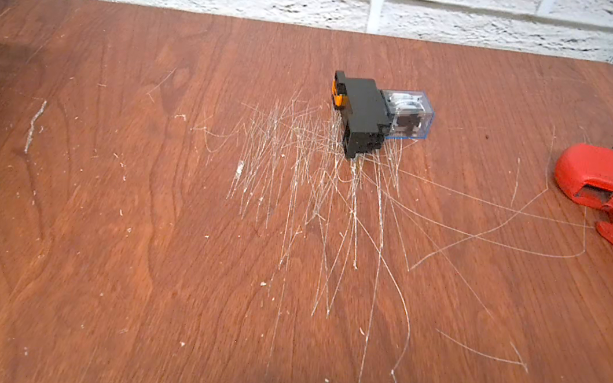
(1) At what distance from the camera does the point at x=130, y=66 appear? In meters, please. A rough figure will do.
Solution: ~0.33 meters
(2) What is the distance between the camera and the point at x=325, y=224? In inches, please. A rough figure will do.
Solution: ~9 inches
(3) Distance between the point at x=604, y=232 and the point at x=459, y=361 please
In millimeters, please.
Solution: ~138 millimeters
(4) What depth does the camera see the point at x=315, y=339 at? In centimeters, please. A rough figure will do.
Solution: ~19 centimeters
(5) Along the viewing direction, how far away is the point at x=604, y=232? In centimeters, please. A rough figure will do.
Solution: ~24 centimeters
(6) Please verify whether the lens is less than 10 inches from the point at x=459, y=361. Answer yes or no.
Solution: yes
